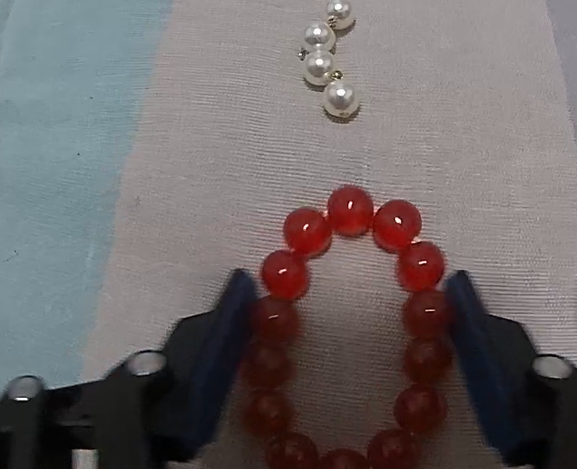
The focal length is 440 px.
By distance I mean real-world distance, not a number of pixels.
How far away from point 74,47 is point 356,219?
0.451 feet

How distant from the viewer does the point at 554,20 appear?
0.13m

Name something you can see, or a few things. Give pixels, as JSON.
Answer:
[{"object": "red bead bracelet", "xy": [348, 343]}]

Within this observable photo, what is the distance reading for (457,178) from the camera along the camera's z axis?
12.1 cm

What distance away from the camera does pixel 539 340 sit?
0.11 meters

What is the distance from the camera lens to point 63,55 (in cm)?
15.5

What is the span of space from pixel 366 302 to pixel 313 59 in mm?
77

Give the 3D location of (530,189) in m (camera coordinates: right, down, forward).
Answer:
(0.073, -0.012, 0.117)

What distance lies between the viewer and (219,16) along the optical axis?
0.15 meters

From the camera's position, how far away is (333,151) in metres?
0.13

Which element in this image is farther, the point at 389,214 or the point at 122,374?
the point at 389,214

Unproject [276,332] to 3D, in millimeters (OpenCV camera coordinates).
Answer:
(-4, 26, 114)

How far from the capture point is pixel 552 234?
4.44 inches

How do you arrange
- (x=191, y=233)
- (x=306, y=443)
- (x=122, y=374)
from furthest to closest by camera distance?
(x=191, y=233), (x=306, y=443), (x=122, y=374)

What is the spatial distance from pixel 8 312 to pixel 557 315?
0.18 metres

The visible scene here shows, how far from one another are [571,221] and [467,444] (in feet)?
0.24

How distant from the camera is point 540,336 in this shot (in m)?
0.11

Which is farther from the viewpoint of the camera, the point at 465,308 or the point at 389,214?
the point at 389,214
